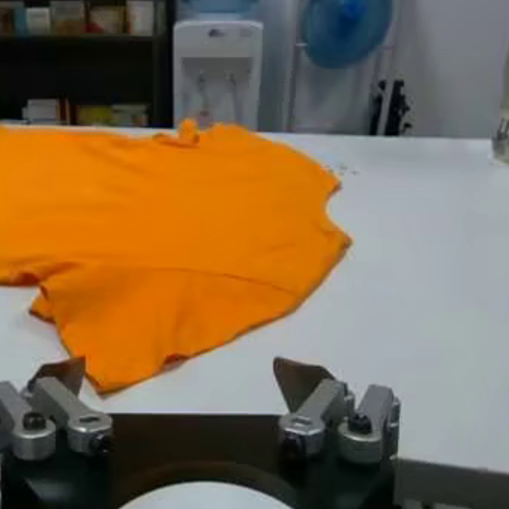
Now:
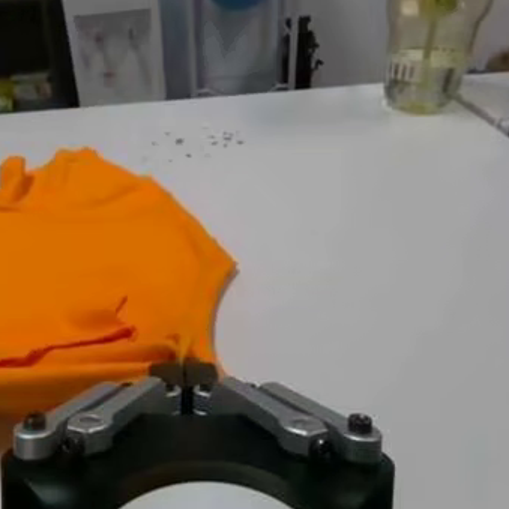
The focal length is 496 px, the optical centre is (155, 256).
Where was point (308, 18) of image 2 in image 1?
[402, 83]
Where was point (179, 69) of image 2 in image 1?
[271, 116]
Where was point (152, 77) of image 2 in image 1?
[245, 120]
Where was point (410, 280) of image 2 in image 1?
out of view
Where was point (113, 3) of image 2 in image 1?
[219, 50]
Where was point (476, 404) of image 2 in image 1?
out of view
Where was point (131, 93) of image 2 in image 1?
hidden
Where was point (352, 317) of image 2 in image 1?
[468, 311]
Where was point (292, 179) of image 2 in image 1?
[405, 205]
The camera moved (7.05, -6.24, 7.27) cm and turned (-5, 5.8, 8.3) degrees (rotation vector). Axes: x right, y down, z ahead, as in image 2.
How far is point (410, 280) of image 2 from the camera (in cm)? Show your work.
Same point in image 1: out of view, so can't triangulate
Depth by eye ≈ 34.2 cm
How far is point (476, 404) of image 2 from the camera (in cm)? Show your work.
Same point in image 1: out of view, so can't triangulate
Depth by eye ≈ 25.7 cm
